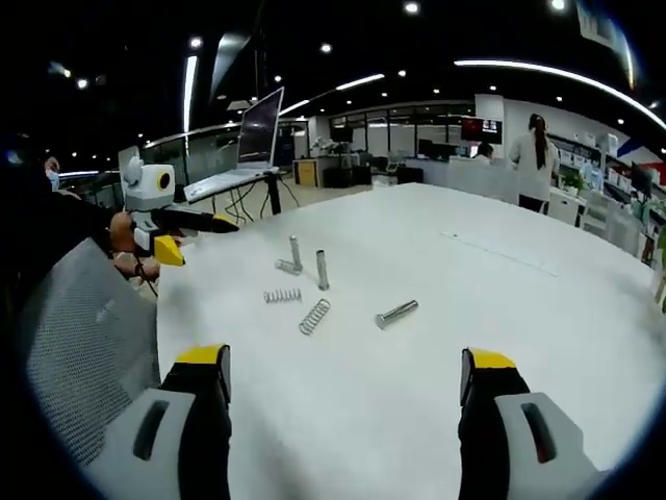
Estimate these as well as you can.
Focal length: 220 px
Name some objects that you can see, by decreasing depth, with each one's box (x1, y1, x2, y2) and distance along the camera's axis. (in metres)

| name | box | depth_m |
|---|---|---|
| wall-mounted monitor | [461, 118, 503, 144] | 3.506 |
| silver laptop | [184, 88, 284, 203] | 0.518 |
| metal bolt | [275, 259, 302, 276] | 0.379 |
| metal bolt | [289, 235, 303, 271] | 0.370 |
| metal bolt | [316, 250, 330, 291] | 0.317 |
| metal spring | [263, 289, 302, 303] | 0.314 |
| metal spring | [299, 299, 331, 335] | 0.257 |
| metal bolt | [376, 300, 418, 329] | 0.240 |

